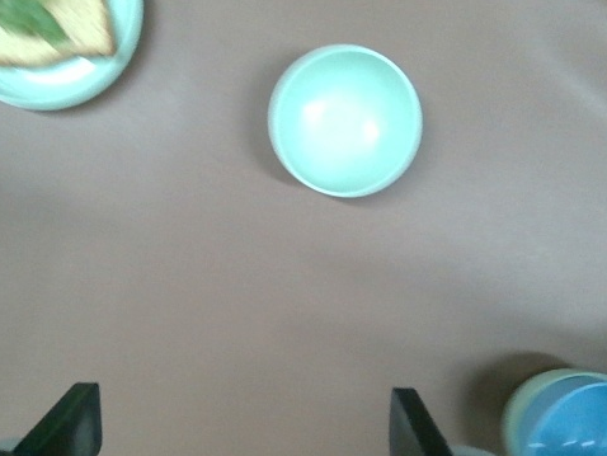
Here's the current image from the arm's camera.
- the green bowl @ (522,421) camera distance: 46.9 cm
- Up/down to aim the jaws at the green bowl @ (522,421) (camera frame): down
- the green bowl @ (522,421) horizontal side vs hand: right
